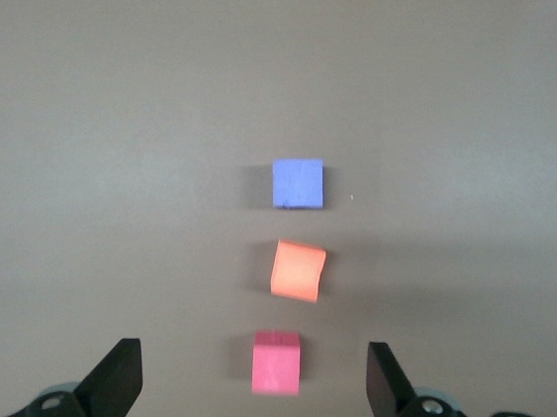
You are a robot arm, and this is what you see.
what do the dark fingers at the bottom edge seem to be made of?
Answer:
black plastic, by the look of it
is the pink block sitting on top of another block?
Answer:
no, it's resting on the flat grey surface by itself.
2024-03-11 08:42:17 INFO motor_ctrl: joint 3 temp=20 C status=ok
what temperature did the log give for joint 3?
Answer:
20 c
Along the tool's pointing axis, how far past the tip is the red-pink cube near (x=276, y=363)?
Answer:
31.0cm
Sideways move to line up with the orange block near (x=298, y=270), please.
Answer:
3.4cm to the right
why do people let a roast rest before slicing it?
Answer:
resting helps the meat hold onto its juices when you cut it.
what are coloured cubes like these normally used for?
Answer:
stacking and building
